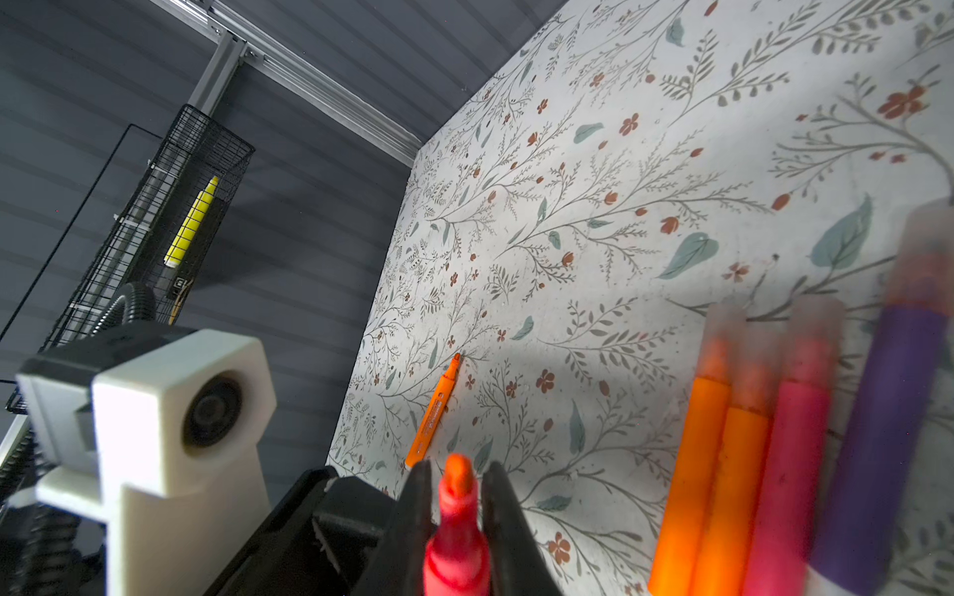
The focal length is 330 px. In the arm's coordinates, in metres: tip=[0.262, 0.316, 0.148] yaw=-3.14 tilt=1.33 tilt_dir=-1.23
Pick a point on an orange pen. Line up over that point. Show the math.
Orange pen: at (727, 535)
Where the gripper would land: (455, 481)
Gap right in the picture ≈ 0.020 m
Gap up in the picture ≈ -0.007 m
Picture right, in the arm's axes = (cos(yaw), sin(yaw)) = (cos(-3.14), sin(-3.14)) = (-1.000, -0.002)
Picture up, in the arm's axes = (-sin(yaw), cos(yaw)) = (0.002, -1.000)
Move = gap right × picture right + gap up × picture up = 0.020 × (-1.000, -0.002) + (-0.007) × (0.002, -1.000) = (-0.020, 0.007) m
New position = tip + move = (0.262, 0.316) + (-0.020, 0.007) = (0.242, 0.323) m
Distance to move = √((-0.020)² + 0.007²) = 0.021 m
Lined up before moving (within 0.02 m)? 0.021 ≥ 0.02, so no
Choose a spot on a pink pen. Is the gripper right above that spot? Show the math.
Pink pen: at (776, 567)
Where the gripper would land: (455, 481)
Gap right in the picture ≈ 0.032 m
Gap up in the picture ≈ -0.017 m
Picture right, in the arm's axes = (cos(yaw), sin(yaw)) = (cos(-3.14), sin(-3.14)) = (-1.000, -0.002)
Picture up, in the arm's axes = (-sin(yaw), cos(yaw)) = (0.002, -1.000)
Move = gap right × picture right + gap up × picture up = 0.032 × (-1.000, -0.002) + (-0.017) × (0.002, -1.000) = (-0.032, 0.017) m
New position = tip + move = (0.262, 0.316) + (-0.032, 0.017) = (0.230, 0.333) m
Distance to move = √((-0.032)² + 0.017²) = 0.036 m
Lined up (within 0.02 m)? 0.036 ≥ 0.02, so no
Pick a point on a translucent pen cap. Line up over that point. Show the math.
Translucent pen cap: at (727, 315)
Where the gripper would land: (455, 481)
Gap right in the picture ≈ 0.058 m
Gap up in the picture ≈ 0.074 m
Picture right, in the arm's axes = (cos(yaw), sin(yaw)) = (cos(-3.14), sin(-3.14)) = (-1.000, -0.002)
Picture up, in the arm's axes = (-sin(yaw), cos(yaw)) = (0.002, -1.000)
Move = gap right × picture right + gap up × picture up = 0.058 × (-1.000, -0.002) + 0.074 × (0.002, -1.000) = (-0.058, -0.074) m
New position = tip + move = (0.262, 0.316) + (-0.058, -0.074) = (0.204, 0.242) m
Distance to move = √((-0.058)² + (-0.074)²) = 0.094 m
Lined up before moving (within 0.02 m)? 0.094 ≥ 0.02, so no
